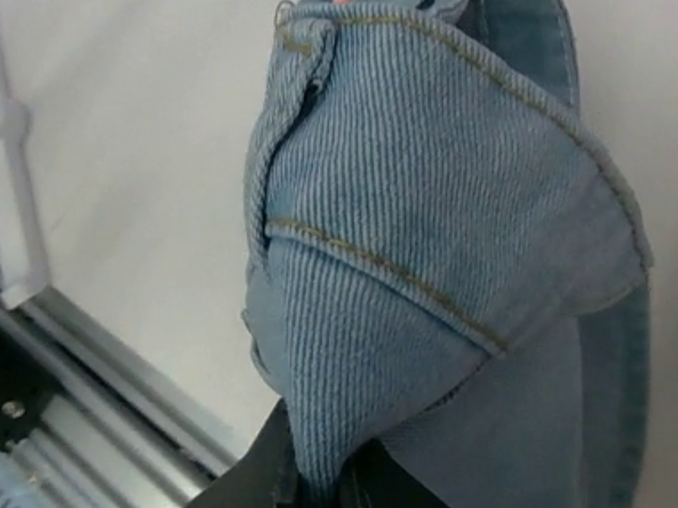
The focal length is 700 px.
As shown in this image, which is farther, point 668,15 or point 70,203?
point 70,203

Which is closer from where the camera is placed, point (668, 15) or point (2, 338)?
point (668, 15)

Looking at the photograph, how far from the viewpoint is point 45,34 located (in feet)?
2.154

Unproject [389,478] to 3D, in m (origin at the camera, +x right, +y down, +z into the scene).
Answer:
(0.007, 0.032, 0.098)

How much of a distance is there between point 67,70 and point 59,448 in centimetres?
33.2

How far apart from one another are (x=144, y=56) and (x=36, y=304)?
0.735 ft

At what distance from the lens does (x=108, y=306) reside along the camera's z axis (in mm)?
526

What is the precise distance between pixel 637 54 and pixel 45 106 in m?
0.478

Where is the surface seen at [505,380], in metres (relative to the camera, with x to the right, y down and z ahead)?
(0.035, 0.026, 0.145)

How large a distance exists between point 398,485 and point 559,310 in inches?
2.02

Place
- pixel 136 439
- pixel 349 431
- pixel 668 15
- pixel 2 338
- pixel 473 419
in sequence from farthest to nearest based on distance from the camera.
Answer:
pixel 2 338, pixel 136 439, pixel 668 15, pixel 473 419, pixel 349 431

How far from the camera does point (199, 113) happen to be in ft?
1.819

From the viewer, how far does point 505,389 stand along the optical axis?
0.477 ft

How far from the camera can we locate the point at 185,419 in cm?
47.2

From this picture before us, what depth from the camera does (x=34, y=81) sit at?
0.641 m

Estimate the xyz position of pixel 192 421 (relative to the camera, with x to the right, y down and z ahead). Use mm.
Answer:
(-100, 114, 468)

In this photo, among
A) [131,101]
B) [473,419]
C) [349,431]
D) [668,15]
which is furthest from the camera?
[131,101]

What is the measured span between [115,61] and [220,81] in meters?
0.115

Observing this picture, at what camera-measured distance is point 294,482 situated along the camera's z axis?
0.339ft

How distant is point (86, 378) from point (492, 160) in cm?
46.5

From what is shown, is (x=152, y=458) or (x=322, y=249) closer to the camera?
(x=322, y=249)

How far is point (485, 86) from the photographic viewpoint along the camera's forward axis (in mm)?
116

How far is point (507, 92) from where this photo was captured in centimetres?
11.7
